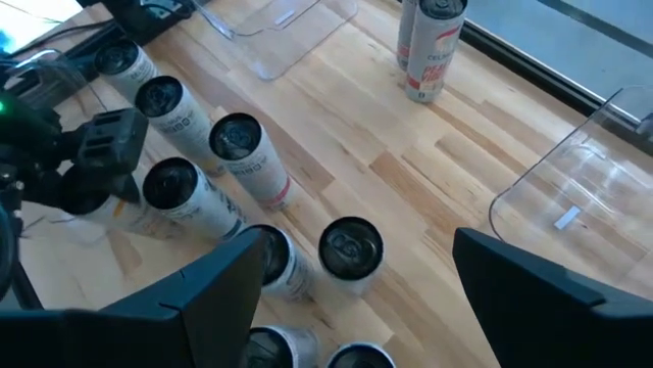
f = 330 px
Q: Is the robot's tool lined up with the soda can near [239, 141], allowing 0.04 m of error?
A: no
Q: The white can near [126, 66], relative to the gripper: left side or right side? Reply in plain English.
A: In the photo, the white can near [126, 66] is found to the left of the gripper.
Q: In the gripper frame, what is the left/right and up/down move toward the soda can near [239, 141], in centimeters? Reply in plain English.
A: To line the gripper up with the soda can near [239, 141] in its own frame, it should move 10.4 cm to the left and 2.1 cm down.
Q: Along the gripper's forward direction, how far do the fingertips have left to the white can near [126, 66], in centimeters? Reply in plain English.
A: The approach depth from the fingertips to the white can near [126, 66] is about 30.8 cm.
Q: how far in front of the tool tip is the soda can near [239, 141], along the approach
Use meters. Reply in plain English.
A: Ignoring sideways offset, the soda can near [239, 141] is ahead of the fingertips along the approach axis by 0.227 m.
